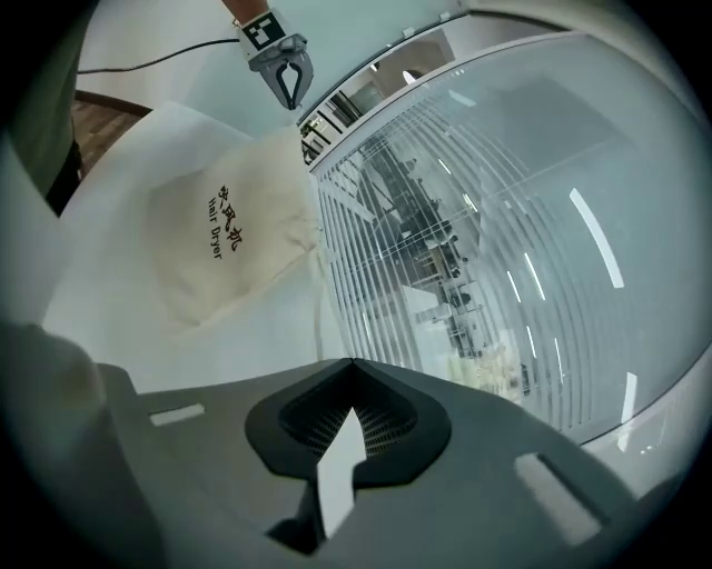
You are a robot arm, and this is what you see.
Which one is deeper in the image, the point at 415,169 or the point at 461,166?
the point at 415,169

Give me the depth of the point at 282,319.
31.3 cm

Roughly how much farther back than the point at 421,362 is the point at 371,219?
13.5 cm

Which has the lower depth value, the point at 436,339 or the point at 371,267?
the point at 436,339

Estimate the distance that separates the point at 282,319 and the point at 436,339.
31.3 cm

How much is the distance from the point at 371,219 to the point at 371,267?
14.0 cm

